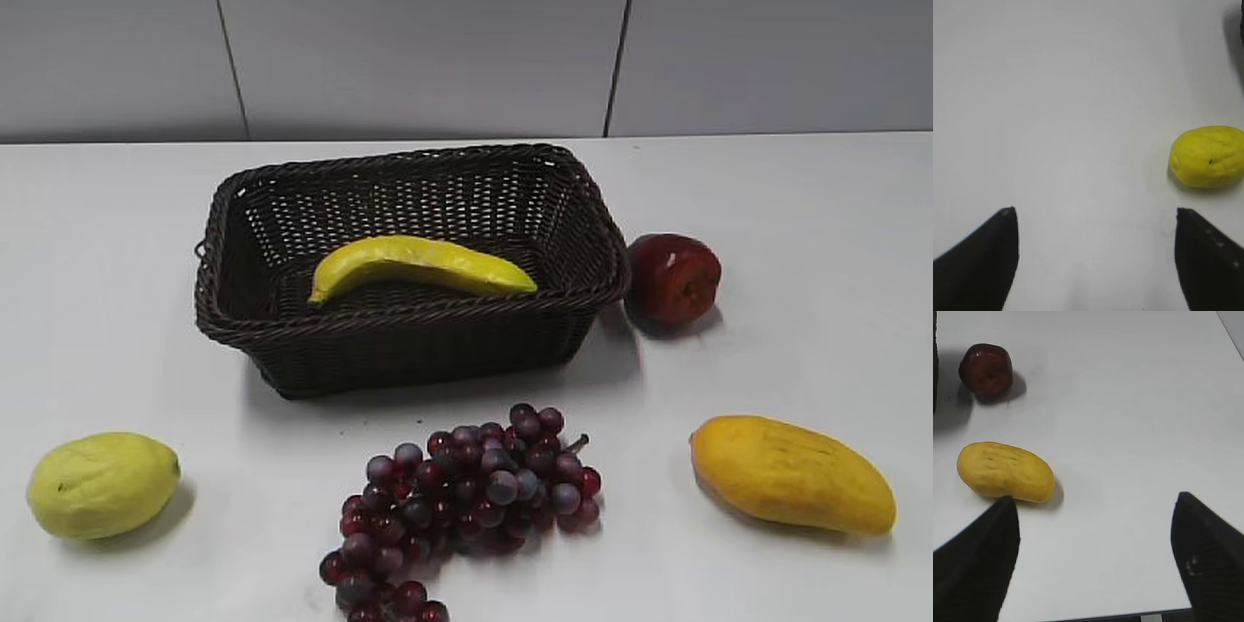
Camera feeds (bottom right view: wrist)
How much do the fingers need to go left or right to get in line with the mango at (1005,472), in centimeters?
left: 9.0 cm

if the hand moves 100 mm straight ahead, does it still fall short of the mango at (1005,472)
yes

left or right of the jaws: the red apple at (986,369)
left

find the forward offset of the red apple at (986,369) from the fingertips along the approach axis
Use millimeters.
338 mm

